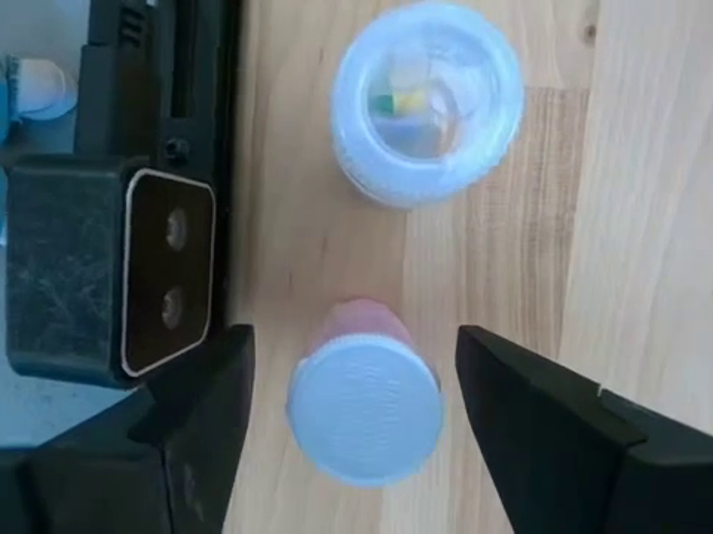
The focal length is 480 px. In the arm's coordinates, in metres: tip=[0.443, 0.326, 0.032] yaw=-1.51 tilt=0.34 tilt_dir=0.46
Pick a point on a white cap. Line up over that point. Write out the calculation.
White cap: at (364, 399)
Where the gripper would land: (361, 346)
Gap right in the image ≈ 0.002 m
Gap up in the image ≈ -0.003 m
Image right, in the arm's axes = (cos(yaw), sin(yaw)) = (cos(-1.51), sin(-1.51)) = (0.061, -0.998)
Image up, in the arm's axes = (-sin(yaw), cos(yaw)) = (0.998, 0.061)
Move = gap right · image right + gap up · image up = 0.002 · (0.061, -0.998) + (-0.003) · (0.998, 0.061) = (-0.003, -0.002) m
Target = tip + move = (0.443, 0.326) + (-0.003, -0.002) = (0.440, 0.324) m
Distance to move = √((-0.003)² + (-0.002)²) = 0.004 m
Lined up before moving (within 0.02 m)? 0.004 < 0.02, so yes
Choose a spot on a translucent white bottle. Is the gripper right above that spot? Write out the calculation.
Translucent white bottle: at (430, 86)
Where the gripper would land: (361, 346)
Gap right in the image ≈ 0.011 m
Gap up in the image ≈ 0.047 m
Image right, in the arm's axes = (cos(yaw), sin(yaw)) = (cos(-1.51), sin(-1.51)) = (0.061, -0.998)
Image up, in the arm's axes = (-sin(yaw), cos(yaw)) = (0.998, 0.061)
Move = gap right · image right + gap up · image up = 0.011 · (0.061, -0.998) + 0.047 · (0.998, 0.061) = (0.048, -0.008) m
Target = tip + move = (0.443, 0.326) + (0.048, -0.008) = (0.491, 0.318) m
Distance to move = √(0.048² + (-0.008)²) = 0.049 m
Lined up (within 0.02 m)? 0.049 ≥ 0.02, so no
